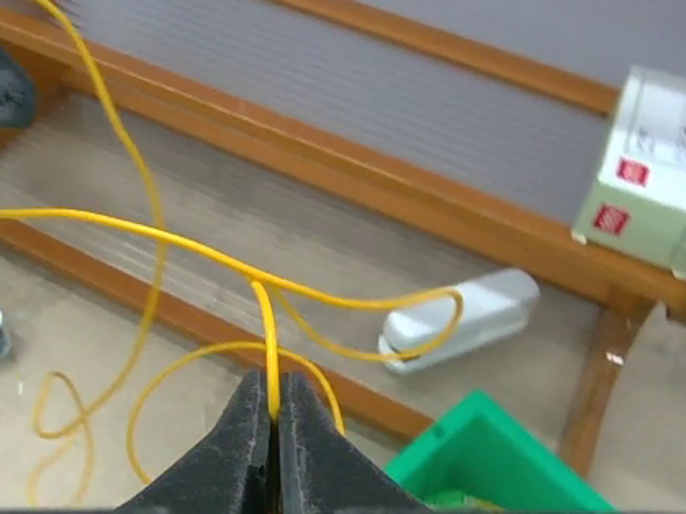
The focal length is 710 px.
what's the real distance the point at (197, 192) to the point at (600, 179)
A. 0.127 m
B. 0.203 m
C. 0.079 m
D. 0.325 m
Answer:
D
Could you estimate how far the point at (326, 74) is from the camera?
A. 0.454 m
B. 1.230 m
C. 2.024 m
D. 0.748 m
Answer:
A
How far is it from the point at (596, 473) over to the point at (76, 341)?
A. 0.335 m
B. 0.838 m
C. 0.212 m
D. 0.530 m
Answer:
A
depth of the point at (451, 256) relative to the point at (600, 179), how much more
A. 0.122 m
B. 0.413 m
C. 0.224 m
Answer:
C
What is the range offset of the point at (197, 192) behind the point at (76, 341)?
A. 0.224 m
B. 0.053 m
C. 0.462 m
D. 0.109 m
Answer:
D
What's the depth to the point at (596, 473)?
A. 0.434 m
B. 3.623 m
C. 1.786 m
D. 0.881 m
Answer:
A
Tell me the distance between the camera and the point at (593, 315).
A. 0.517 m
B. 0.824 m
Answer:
A
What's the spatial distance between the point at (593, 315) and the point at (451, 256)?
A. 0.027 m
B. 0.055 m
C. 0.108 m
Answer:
C
